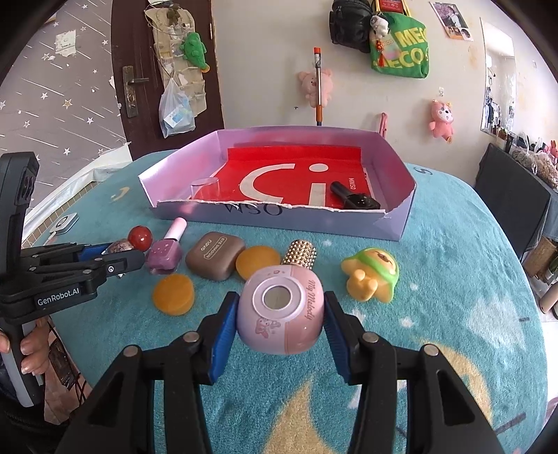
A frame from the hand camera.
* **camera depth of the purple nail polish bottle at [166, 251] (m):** 0.186
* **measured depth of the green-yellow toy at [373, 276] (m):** 0.135
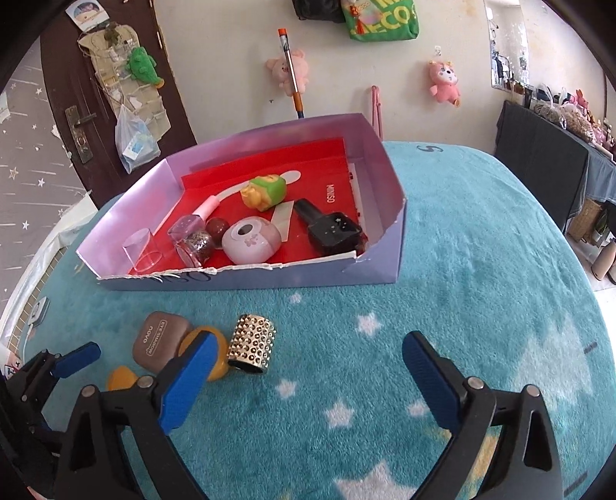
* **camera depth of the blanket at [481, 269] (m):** 0.146
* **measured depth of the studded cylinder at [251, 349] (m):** 0.119
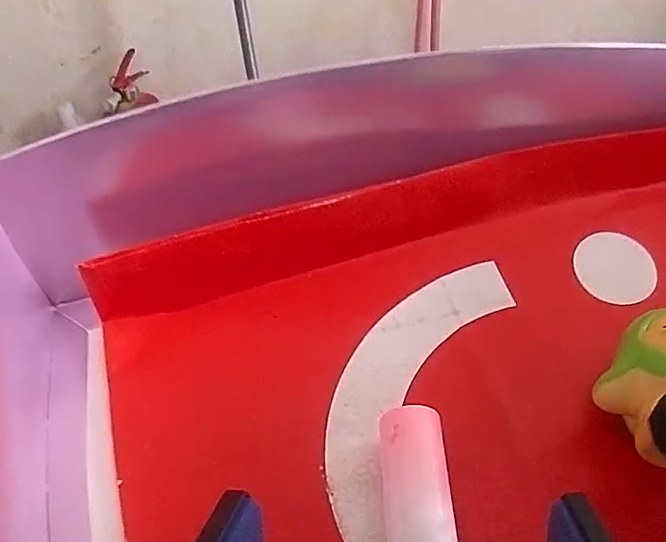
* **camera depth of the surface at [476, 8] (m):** 1.120
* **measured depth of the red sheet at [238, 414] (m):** 0.165
